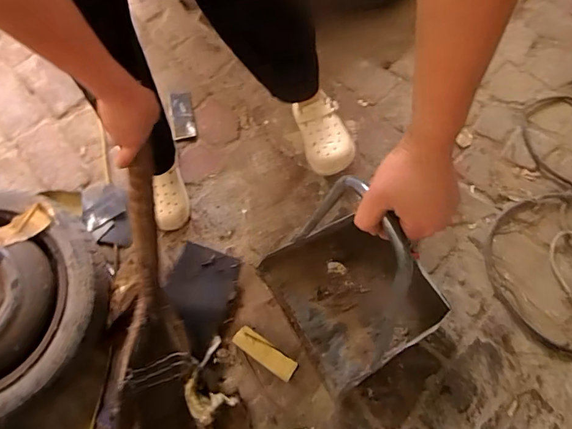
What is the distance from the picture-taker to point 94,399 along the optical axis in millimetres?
826

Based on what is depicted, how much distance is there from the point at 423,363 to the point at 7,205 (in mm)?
908

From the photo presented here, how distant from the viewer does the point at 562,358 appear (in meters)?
0.858

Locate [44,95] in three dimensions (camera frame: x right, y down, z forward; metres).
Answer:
(-0.627, -0.308, 1.057)

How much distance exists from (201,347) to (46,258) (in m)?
0.361

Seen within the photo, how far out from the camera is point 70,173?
979mm

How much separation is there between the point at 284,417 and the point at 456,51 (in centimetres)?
72.1

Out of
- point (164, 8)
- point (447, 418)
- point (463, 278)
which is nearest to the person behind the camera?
point (447, 418)

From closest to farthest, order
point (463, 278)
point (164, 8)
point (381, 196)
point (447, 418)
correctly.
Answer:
point (381, 196)
point (447, 418)
point (463, 278)
point (164, 8)

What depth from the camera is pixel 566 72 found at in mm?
1113

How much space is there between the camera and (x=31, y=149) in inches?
39.91

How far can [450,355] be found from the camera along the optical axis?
869 millimetres

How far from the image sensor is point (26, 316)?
758 millimetres

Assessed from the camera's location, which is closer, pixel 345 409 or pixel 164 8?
pixel 345 409

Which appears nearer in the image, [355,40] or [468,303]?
[468,303]

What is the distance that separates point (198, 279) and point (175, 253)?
0.078m

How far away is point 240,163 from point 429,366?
0.597 metres

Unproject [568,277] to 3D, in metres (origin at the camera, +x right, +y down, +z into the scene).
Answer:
(0.580, 0.130, 0.926)

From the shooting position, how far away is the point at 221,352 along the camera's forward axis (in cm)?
86.0

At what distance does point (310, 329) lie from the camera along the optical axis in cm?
88.1

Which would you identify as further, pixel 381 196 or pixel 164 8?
pixel 164 8

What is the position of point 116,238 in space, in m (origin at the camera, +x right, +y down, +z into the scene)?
(-0.383, 0.053, 0.930)

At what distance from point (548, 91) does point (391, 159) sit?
36.15 inches
